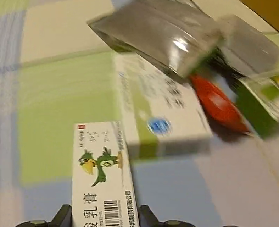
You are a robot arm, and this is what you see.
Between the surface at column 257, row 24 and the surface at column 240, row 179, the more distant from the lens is the surface at column 257, row 24.
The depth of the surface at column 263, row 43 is 0.27 m.
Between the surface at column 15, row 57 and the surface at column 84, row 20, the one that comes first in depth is the surface at column 15, row 57.
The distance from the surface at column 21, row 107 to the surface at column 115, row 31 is 0.14 m.
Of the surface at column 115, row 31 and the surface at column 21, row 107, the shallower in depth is the surface at column 21, row 107.
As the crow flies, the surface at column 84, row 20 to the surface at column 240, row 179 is 0.31 m.
